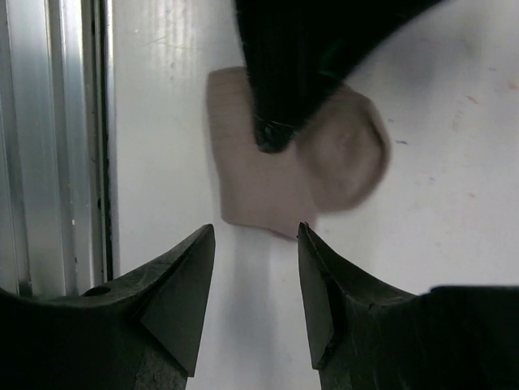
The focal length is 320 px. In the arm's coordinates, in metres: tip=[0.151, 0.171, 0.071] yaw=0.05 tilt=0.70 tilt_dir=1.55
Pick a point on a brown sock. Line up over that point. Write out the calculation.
Brown sock: at (343, 144)
Where the gripper would land: (253, 209)
Offset right in the image ≈ 0.057 m
Offset up in the image ≈ 0.040 m
Image right, in the arm's axes = (cos(yaw), sin(yaw)) = (cos(0.05), sin(0.05)) = (0.999, 0.050)
Image up, in the arm's axes = (-sin(yaw), cos(yaw)) = (-0.050, 0.999)
Move = offset right × image right + offset up × image up = 0.057 × (0.999, 0.050) + 0.040 × (-0.050, 0.999) = (0.055, 0.043) m
Goal = tip + move = (0.151, 0.171) + (0.055, 0.043) = (0.206, 0.214) m
Distance to move = √(0.055² + 0.043²) = 0.070 m
Lined up before moving (within 0.02 m)? 0.070 ≥ 0.02, so no
